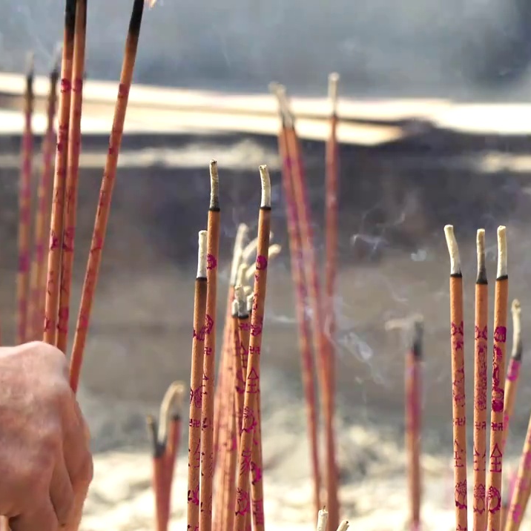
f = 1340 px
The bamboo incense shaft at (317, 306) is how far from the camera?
Close to 93.1cm.
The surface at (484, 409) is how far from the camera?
Close to 65.1cm.
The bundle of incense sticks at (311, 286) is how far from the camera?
Close to 98.4cm.
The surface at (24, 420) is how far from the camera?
Close to 67.8cm.
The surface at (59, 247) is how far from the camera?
Close to 73.1cm.
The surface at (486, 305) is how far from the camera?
Close to 64.2cm.
